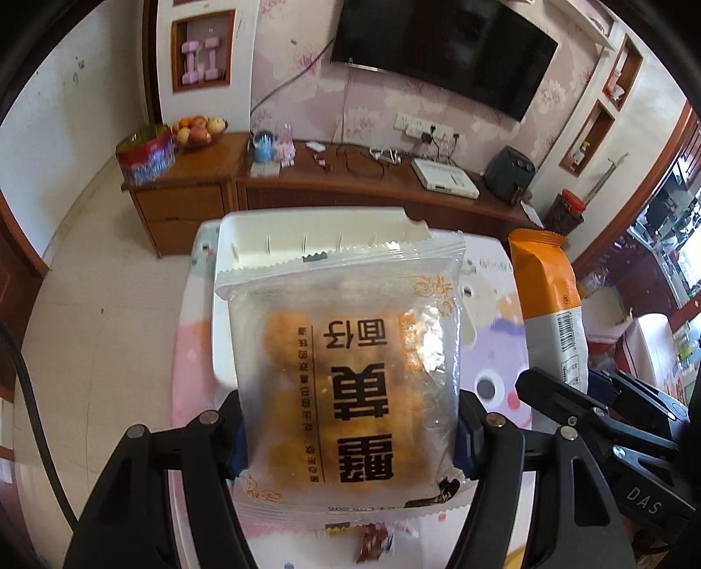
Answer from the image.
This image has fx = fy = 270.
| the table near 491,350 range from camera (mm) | 408 |
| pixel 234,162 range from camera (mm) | 854 |
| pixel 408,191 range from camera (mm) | 1121 |
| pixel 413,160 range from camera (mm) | 1240 |
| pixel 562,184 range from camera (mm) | 1312 |
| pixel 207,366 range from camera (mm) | 313 |
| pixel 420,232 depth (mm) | 417 |
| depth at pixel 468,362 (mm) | 389 |
